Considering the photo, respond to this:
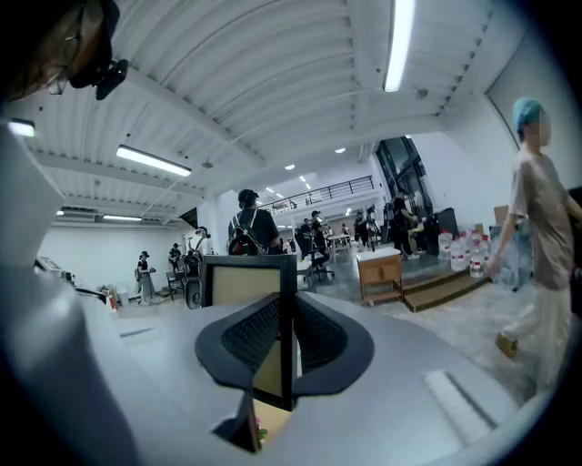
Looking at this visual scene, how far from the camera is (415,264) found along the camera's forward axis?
2157 millimetres

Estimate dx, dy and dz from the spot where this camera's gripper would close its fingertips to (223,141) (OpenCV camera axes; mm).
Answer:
(-955, -1308, 1541)

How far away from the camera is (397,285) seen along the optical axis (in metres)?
1.758

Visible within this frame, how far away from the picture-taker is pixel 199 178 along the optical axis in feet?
8.998

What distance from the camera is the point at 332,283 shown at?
7.978 ft

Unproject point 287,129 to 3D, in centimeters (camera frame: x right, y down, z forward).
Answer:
(-4.5, -163.4, 195.9)

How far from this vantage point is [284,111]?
1.569 metres

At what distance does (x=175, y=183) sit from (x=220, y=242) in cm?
169.0

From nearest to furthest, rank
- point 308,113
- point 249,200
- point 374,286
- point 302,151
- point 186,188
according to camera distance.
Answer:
point 249,200
point 308,113
point 374,286
point 302,151
point 186,188

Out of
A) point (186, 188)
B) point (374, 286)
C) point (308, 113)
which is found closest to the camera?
point (308, 113)

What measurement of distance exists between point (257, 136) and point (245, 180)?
3.881 feet

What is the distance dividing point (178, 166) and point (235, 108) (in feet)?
4.177

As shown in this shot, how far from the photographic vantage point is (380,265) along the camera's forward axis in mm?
1673

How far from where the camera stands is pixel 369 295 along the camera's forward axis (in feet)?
6.225

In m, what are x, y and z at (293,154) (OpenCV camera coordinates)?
(0.052, -1.448, 2.451)

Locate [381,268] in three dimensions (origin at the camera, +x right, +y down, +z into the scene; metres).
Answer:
(1.267, 0.542, 1.668)

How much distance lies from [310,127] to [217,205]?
2787 millimetres

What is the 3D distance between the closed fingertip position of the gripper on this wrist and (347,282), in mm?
2624

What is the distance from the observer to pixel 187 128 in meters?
1.385

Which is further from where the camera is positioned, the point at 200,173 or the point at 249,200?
the point at 200,173

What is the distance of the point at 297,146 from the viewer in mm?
2407

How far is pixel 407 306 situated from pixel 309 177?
5512mm

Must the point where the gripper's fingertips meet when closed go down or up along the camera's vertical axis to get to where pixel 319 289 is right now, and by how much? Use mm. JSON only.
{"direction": "down", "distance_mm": 1041}

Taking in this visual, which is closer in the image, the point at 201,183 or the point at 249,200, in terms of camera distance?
the point at 249,200

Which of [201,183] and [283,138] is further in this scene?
[201,183]

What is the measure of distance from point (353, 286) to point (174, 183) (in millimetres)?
3994

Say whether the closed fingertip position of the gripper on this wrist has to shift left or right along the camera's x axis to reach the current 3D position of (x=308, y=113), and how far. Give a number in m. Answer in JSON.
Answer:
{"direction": "right", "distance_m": 0.277}
